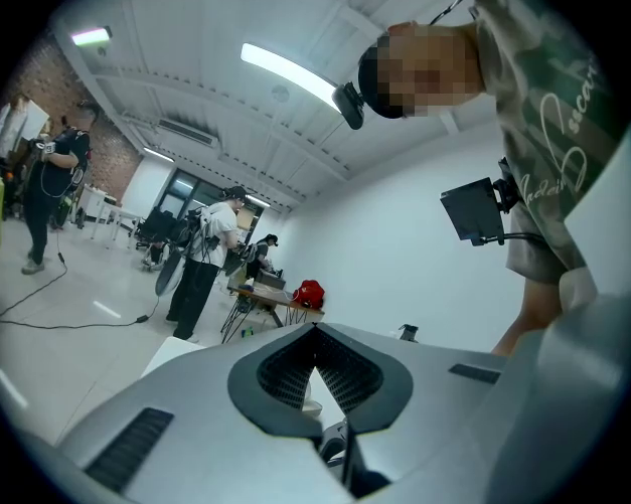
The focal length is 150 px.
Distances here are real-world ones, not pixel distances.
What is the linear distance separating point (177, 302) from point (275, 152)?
2.833 meters

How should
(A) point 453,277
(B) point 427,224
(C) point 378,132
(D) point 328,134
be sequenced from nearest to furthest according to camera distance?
(A) point 453,277
(B) point 427,224
(C) point 378,132
(D) point 328,134

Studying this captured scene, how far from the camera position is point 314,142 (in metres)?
2.039

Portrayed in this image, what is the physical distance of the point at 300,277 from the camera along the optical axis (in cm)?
249.4

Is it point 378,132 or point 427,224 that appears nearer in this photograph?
point 427,224

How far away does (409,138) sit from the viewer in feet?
4.518

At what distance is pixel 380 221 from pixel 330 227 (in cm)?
93.2

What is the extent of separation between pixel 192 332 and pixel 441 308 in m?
2.203

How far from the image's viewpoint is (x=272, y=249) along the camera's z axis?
5101mm

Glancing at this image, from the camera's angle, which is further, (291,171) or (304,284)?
(291,171)

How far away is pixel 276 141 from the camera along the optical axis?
2236 millimetres

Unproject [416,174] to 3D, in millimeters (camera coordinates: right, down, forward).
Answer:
(1000, -765, 1254)

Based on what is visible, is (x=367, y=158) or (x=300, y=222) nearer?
(x=367, y=158)

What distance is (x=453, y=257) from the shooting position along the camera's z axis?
789mm

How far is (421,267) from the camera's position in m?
0.964

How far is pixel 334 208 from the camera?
244.3 centimetres

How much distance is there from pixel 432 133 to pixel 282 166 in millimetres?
2719

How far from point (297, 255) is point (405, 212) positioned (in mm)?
2139

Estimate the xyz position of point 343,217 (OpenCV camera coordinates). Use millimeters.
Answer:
(398, -483, 2095)

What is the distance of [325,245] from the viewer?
221.1 centimetres

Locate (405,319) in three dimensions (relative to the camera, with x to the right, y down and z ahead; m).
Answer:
(0.618, 0.468, 0.920)

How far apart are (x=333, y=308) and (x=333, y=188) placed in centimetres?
220.5

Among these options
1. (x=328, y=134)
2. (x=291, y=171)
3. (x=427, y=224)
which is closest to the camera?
(x=427, y=224)
